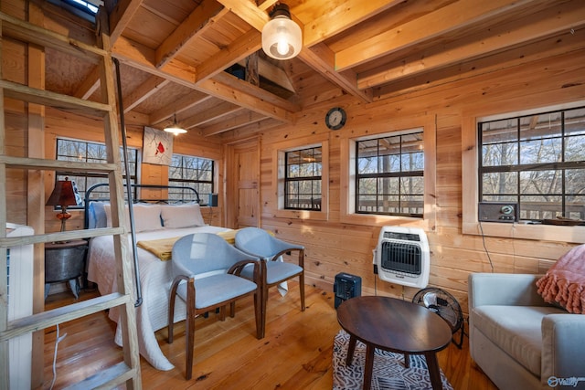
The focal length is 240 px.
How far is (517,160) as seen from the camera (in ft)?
7.08

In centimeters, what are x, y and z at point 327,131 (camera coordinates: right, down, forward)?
(46, -84, 319)

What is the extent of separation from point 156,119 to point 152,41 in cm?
190

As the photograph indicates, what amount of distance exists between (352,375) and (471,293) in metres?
1.03

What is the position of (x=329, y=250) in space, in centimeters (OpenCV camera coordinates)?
(48, 72, 315)

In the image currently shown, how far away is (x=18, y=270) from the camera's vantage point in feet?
4.32

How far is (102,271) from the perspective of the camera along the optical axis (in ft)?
7.48

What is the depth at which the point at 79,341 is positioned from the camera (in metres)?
1.97

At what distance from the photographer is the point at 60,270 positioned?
2508 mm

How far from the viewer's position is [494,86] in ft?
6.97

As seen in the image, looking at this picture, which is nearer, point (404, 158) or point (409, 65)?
point (409, 65)

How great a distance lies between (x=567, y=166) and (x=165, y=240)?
3527 mm

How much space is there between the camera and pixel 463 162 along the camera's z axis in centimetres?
221

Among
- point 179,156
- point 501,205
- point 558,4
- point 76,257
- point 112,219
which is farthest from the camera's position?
point 179,156

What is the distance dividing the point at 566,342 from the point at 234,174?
4489mm

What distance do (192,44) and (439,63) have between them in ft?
6.85

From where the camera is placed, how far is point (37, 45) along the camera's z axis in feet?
4.86

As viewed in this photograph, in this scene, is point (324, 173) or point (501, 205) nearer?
point (501, 205)

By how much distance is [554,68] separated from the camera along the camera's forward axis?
1896 millimetres

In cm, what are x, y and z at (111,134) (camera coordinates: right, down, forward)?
(-95, -32, 127)

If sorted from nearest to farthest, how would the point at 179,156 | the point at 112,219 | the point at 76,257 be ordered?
1. the point at 112,219
2. the point at 76,257
3. the point at 179,156

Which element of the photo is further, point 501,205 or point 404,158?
point 404,158

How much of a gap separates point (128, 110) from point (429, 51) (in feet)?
12.2
